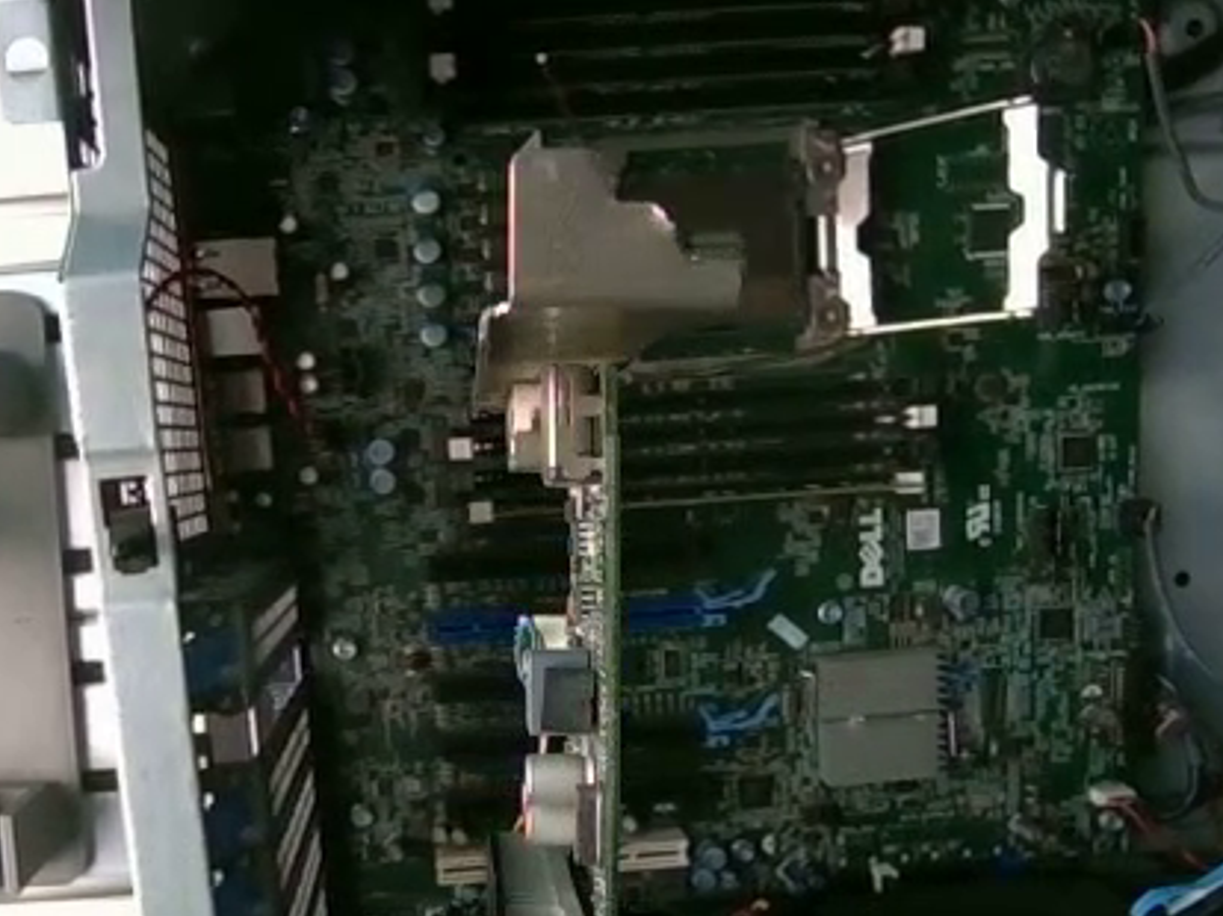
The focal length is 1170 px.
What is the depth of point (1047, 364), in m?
0.386
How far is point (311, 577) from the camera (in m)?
0.391
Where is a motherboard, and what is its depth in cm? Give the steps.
Pixel: (858, 545)
Opposite edges: (274, 516), (1139, 407)
Span in pixels = √((1139 - 274)² + (516 - 407)²) = 872 px
Real span ≈ 29.2 cm
Distance from the camera = focal length × real span / span in pixels = 1170 × 29.2 / 872 = 39.2 cm
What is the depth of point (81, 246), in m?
0.235
